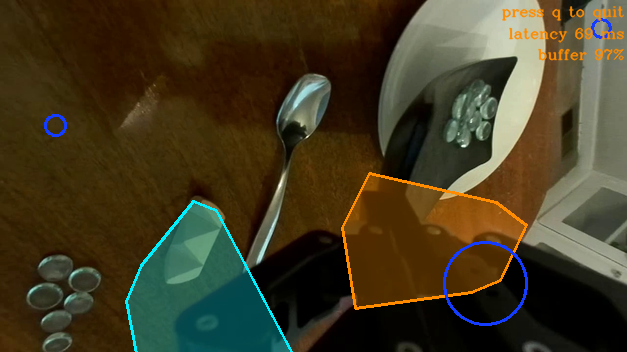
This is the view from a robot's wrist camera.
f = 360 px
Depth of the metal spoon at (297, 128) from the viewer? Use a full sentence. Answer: The estimated depth of the metal spoon at (297, 128) from the camera is 29.7 cm.
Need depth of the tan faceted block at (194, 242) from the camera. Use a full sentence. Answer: The range from the camera to the tan faceted block at (194, 242) is 28.0 cm.
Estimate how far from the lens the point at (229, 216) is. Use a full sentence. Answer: Relative to the camera, the point at (229, 216) sits at a depth of 31.1 cm.
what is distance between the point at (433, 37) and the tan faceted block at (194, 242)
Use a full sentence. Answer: The actual distance between the point at (433, 37) and the tan faceted block at (194, 242) is close to 27.4 cm.
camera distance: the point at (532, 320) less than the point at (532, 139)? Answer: Yes.
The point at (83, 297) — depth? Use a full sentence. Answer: The image puts the point at (83, 297) at a depth of 27.7 cm.
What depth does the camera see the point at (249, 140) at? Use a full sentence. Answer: Judging by eye, the point at (249, 140) is 29.2 cm from the camera.
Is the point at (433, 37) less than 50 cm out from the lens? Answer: Yes.
